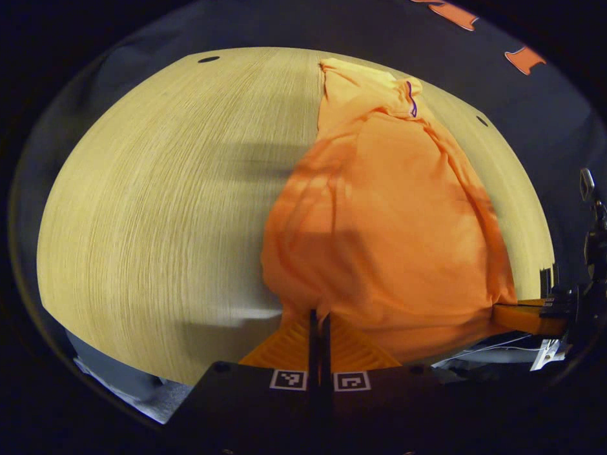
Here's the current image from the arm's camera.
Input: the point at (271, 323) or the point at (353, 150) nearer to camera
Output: The point at (271, 323)
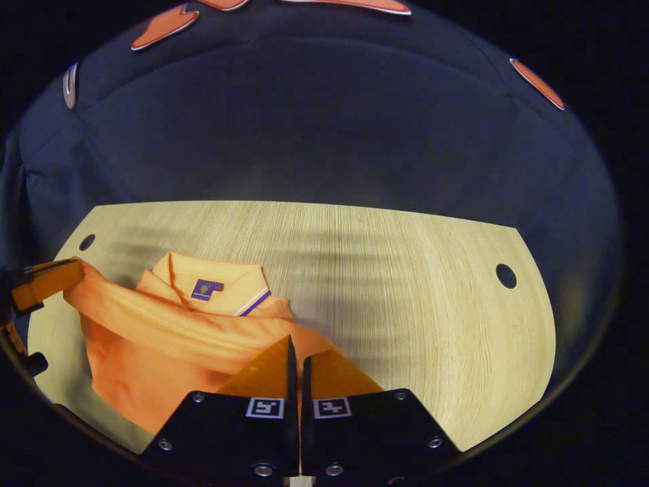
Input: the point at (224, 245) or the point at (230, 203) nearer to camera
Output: The point at (224, 245)
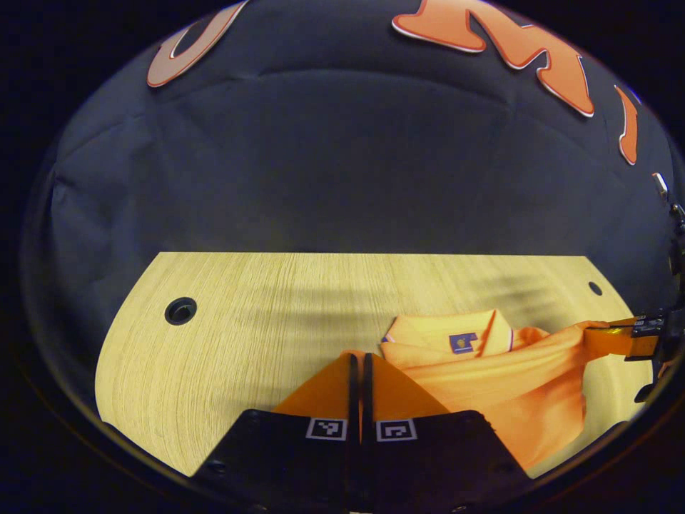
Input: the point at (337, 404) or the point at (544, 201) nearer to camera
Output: The point at (337, 404)
